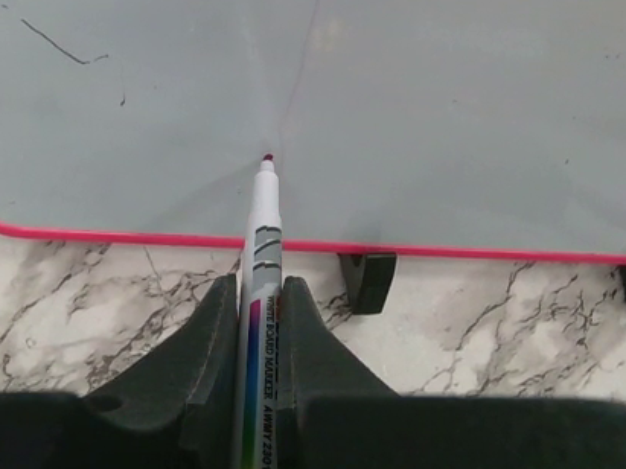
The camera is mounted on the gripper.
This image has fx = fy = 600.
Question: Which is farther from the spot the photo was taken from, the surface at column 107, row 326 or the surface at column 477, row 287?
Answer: Out of the surface at column 107, row 326 and the surface at column 477, row 287, the one further from the camera is the surface at column 477, row 287.

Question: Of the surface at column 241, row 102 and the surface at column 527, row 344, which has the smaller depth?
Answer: Measured from the camera, the closer of the surface at column 241, row 102 and the surface at column 527, row 344 is the surface at column 241, row 102.

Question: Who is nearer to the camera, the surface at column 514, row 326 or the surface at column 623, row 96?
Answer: Looking at the surface at column 514, row 326 and the surface at column 623, row 96, the camera sits closer to the surface at column 623, row 96.

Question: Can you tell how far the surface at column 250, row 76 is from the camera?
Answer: Along the camera's viewing axis, the surface at column 250, row 76 is 169 millimeters out.

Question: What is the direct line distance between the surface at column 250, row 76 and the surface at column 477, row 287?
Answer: The 3D distance between the surface at column 250, row 76 and the surface at column 477, row 287 comes to 158 millimeters.

